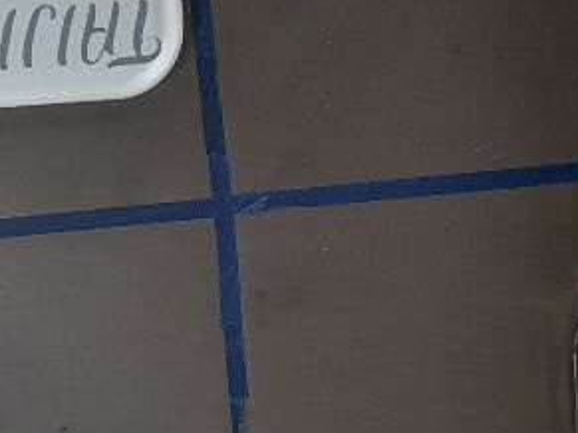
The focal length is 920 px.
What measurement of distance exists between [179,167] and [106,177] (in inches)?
1.47

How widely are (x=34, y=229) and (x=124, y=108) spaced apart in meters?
0.077

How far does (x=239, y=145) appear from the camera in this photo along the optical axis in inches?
18.16

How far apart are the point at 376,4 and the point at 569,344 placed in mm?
200

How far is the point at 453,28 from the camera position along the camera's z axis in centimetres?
46.1

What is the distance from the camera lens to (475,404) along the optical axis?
1.607 ft

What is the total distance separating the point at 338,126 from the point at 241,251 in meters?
0.080

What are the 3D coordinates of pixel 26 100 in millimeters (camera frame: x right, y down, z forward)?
(-127, -56, 440)

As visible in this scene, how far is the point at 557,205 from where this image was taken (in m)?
0.477

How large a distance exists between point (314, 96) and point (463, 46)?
0.254 feet

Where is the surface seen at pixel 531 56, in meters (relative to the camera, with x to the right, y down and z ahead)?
(0.120, -0.079, 0.466)

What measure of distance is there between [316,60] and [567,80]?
0.410ft

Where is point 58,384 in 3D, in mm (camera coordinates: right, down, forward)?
(-119, 87, 473)

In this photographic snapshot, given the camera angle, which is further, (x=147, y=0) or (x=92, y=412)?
(x=92, y=412)

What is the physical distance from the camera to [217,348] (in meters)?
0.476

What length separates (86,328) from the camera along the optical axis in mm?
470

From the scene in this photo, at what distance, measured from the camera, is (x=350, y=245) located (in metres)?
0.473

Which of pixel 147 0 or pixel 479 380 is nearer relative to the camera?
pixel 147 0

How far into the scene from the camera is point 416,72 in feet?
1.518

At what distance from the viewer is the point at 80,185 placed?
458 millimetres
